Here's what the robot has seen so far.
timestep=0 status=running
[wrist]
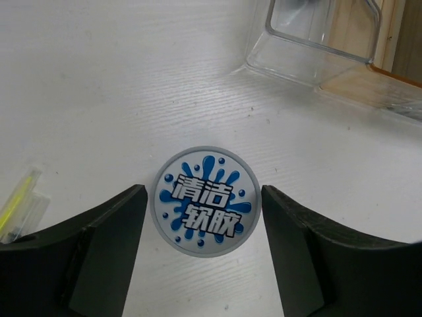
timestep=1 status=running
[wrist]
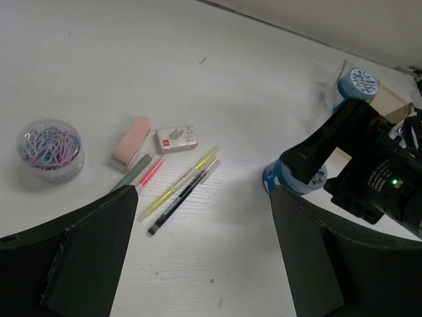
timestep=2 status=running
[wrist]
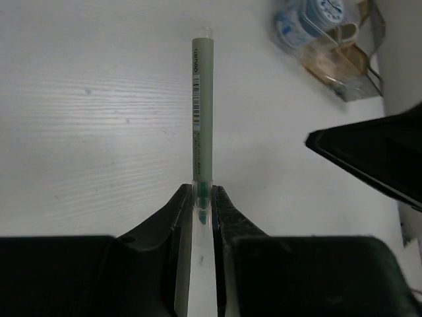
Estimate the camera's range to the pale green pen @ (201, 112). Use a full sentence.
From where the picture was taken, the pale green pen @ (201, 112) is about 138 mm away.
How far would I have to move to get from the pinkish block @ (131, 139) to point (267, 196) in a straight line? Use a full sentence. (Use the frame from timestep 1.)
The pinkish block @ (131, 139) and point (267, 196) are 216 mm apart.
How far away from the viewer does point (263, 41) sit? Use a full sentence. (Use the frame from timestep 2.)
The distance from the camera to point (263, 41) is 370 mm.
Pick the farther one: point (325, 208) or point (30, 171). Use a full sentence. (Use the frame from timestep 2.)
Depth comparison of point (325, 208) and point (30, 171): the farther is point (325, 208).
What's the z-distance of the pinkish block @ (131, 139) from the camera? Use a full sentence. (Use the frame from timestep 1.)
Seen from the camera, the pinkish block @ (131, 139) lies at a depth of 315 mm.
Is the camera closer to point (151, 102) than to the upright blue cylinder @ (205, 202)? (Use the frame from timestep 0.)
no
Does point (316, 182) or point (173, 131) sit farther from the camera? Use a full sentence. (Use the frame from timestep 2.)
Of point (316, 182) and point (173, 131), the one with the larger depth is point (316, 182).
